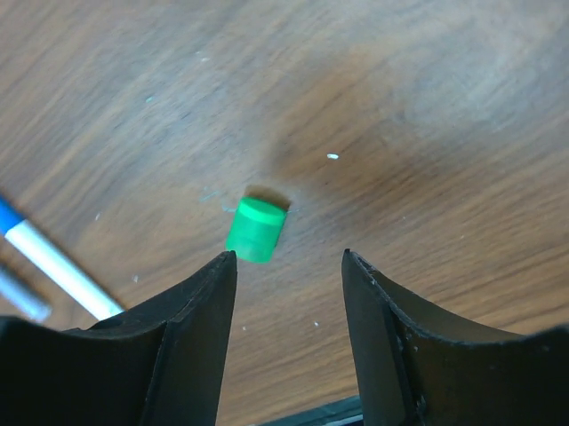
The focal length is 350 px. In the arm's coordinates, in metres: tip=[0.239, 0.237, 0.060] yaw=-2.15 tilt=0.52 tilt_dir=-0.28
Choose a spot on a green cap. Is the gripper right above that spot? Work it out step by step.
Green cap: pixel (260, 221)
Where the gripper would land: (303, 217)
Error right in the picture: about -0.022 m
Error up in the picture: about 0.001 m
Picture right, in the arm's axes = (cos(yaw), sin(yaw)) = (cos(-2.15), sin(-2.15)) = (-0.547, -0.837)
Picture up, in the arm's axes = (-sin(yaw), cos(yaw)) = (0.837, -0.547)
Move = error right * picture right + error up * picture up = -0.022 * (-0.547, -0.837) + 0.001 * (0.837, -0.547) = (0.013, 0.018) m
Goal = tip + move = (0.239, 0.237) + (0.013, 0.018) = (0.252, 0.255) m
Length of the move = sqrt(0.013^2 + 0.018^2) = 0.022 m
Lined up (within 0.02 m)? 0.022 >= 0.02, so no
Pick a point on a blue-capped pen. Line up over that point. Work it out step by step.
Blue-capped pen: pixel (19, 231)
Where the gripper would land: (303, 217)
Error right in the picture: about -0.176 m
Error up in the picture: about -0.015 m
Picture right, in the arm's axes = (cos(yaw), sin(yaw)) = (cos(-2.15), sin(-2.15)) = (-0.547, -0.837)
Picture up, in the arm's axes = (-sin(yaw), cos(yaw)) = (0.837, -0.547)
Move = error right * picture right + error up * picture up = -0.176 * (-0.547, -0.837) + (-0.015) * (0.837, -0.547) = (0.084, 0.156) m
Goal = tip + move = (0.239, 0.237) + (0.084, 0.156) = (0.323, 0.393) m
Length of the move = sqrt(0.084^2 + 0.156^2) = 0.177 m
Lined up before the move (within 0.02 m)? 0.177 >= 0.02, so no
